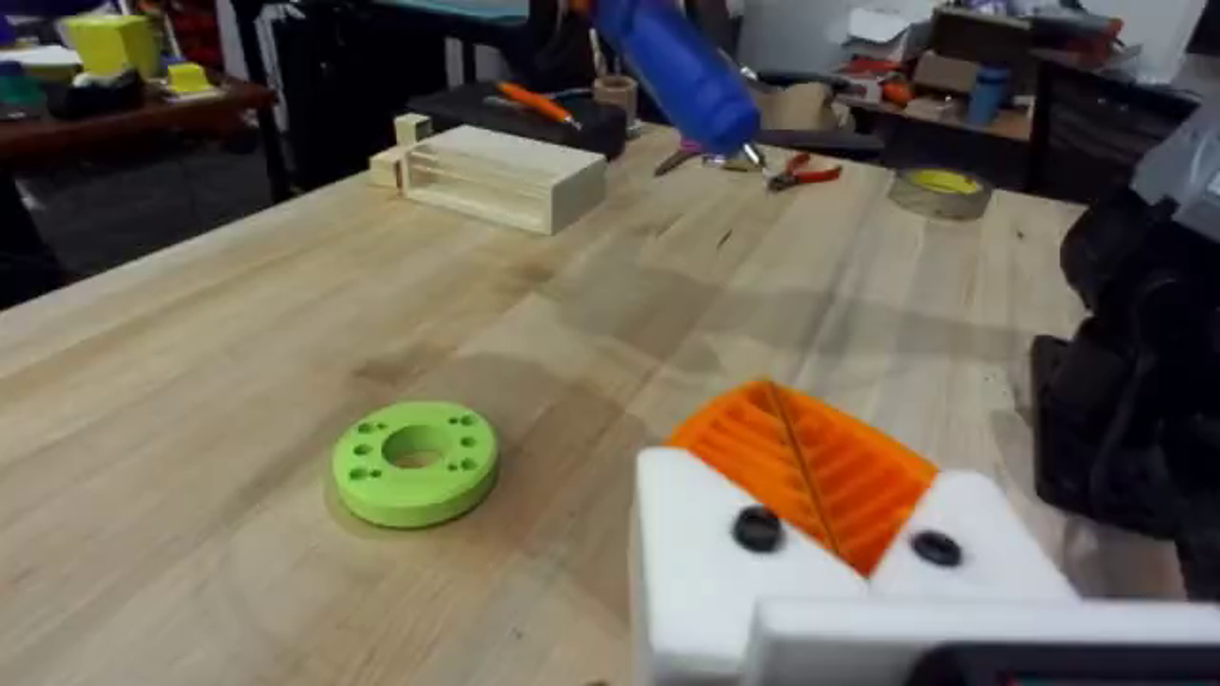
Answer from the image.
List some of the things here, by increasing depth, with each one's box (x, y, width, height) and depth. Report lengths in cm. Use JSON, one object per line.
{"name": "green round disc", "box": [332, 402, 166, 126], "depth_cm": 39.8}
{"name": "wooden box", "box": [402, 126, 204, 108], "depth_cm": 68.4}
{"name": "yellow tape roll", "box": [888, 168, 105, 53], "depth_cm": 77.1}
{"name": "orange screwdriver", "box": [498, 82, 83, 48], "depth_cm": 81.6}
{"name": "black case", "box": [408, 82, 219, 78], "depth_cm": 82.6}
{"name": "red handled pliers", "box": [768, 152, 75, 40], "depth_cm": 86.2}
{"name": "brown tape roll", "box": [593, 74, 46, 54], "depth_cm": 91.4}
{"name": "yellow box", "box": [65, 15, 95, 63], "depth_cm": 134.3}
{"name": "yellow box", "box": [168, 63, 46, 32], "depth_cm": 142.1}
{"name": "blue cup", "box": [966, 67, 44, 61], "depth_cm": 191.9}
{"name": "cardboard box", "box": [905, 97, 60, 25], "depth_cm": 204.9}
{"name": "cardboard box", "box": [913, 50, 67, 43], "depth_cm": 211.1}
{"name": "cardboard box", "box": [844, 4, 86, 59], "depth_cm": 223.3}

